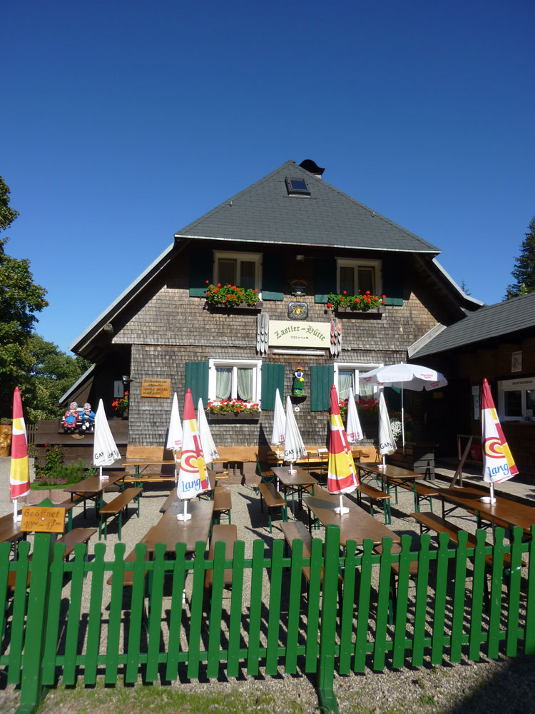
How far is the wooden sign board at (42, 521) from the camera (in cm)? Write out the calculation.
Edge pixels: (21, 519), (65, 520)
Real size ≈ 34.2 cm
Size in pixels = √((65 − 21)² + (520 − 519)²) = 44 px
Focal length ≈ 440 px
Distance from the camera = focal length × real size ÷ size in pixels = 440 × 34.2 ÷ 44 = 342.0 cm
